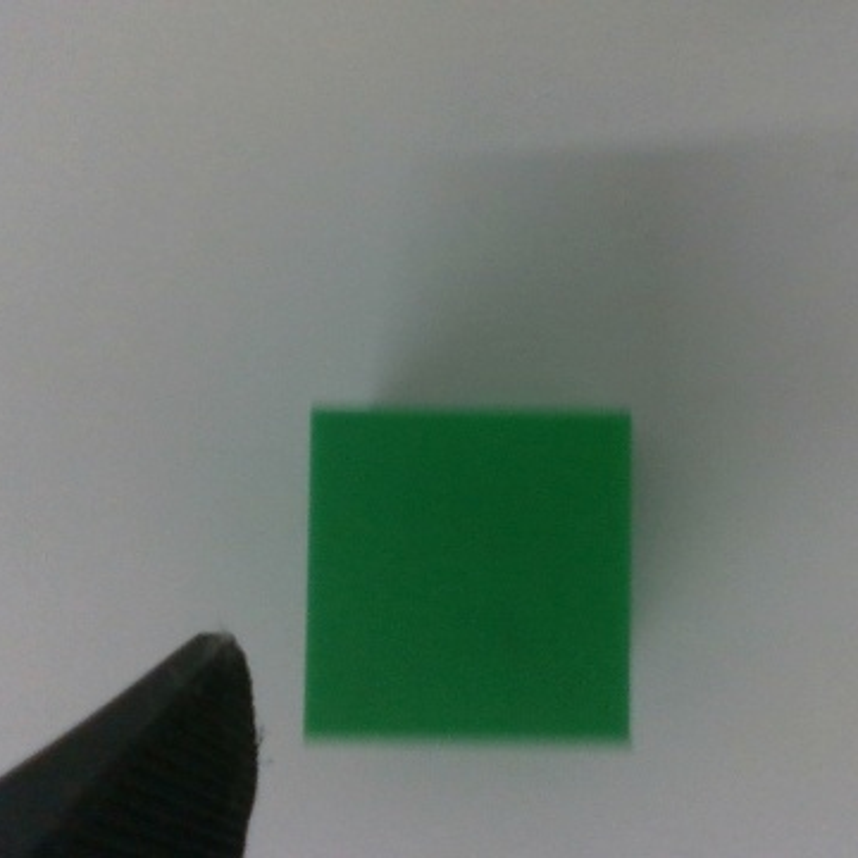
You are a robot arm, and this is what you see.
In the real world, how wide is the green cube at x=468, y=573? Use a full sentence. A grasp on the green cube at x=468, y=573 requires a jaw opening of about 5.4 cm.
What is the depth value of the green cube at x=468, y=573? Use a full sentence. Looking through the camera, the green cube at x=468, y=573 is about 16.5 cm away.
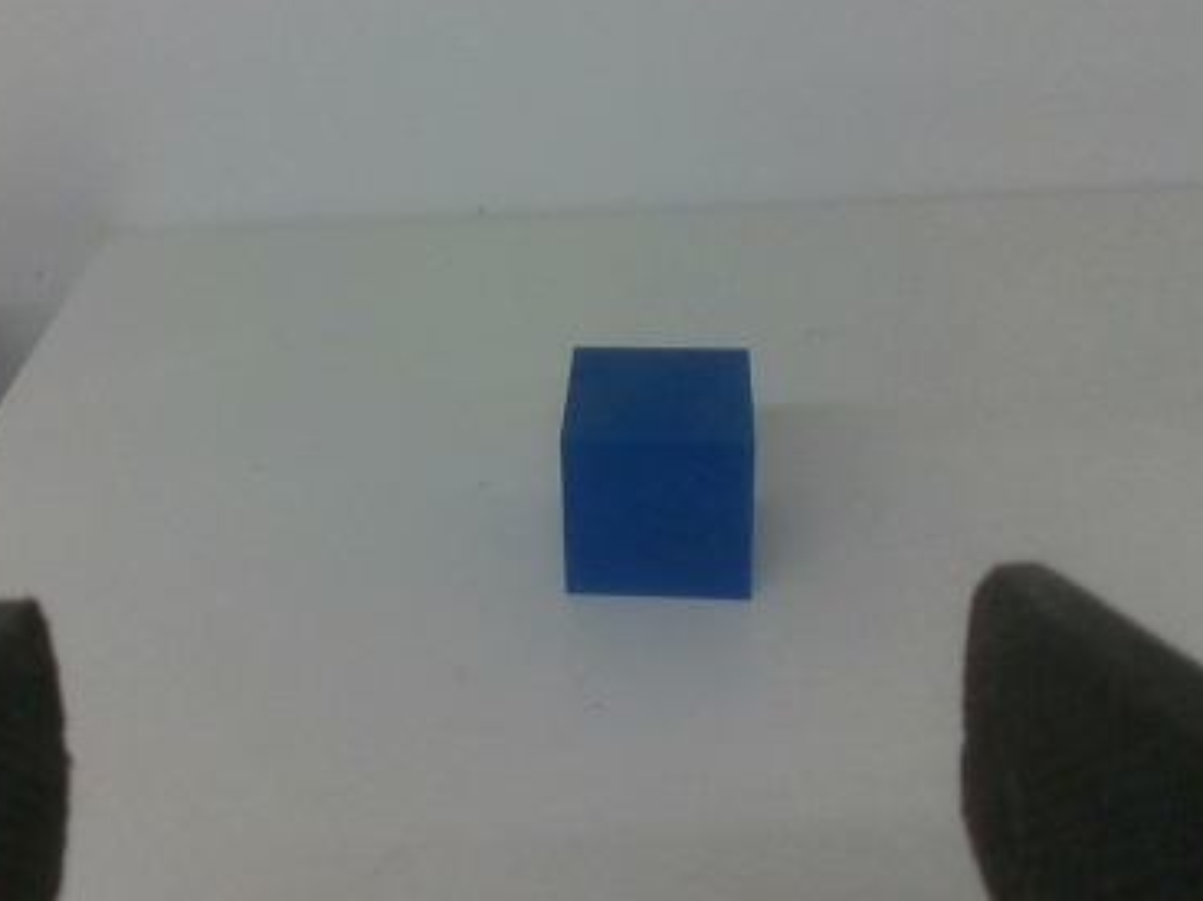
In the real world, how wide is the blue cube at x=660, y=473? Use a full sentence. A grasp on the blue cube at x=660, y=473 requires a jaw opening of about 5.0 cm.
What is the depth value of the blue cube at x=660, y=473? Use a full sentence. Looking through the camera, the blue cube at x=660, y=473 is about 39.0 cm away.
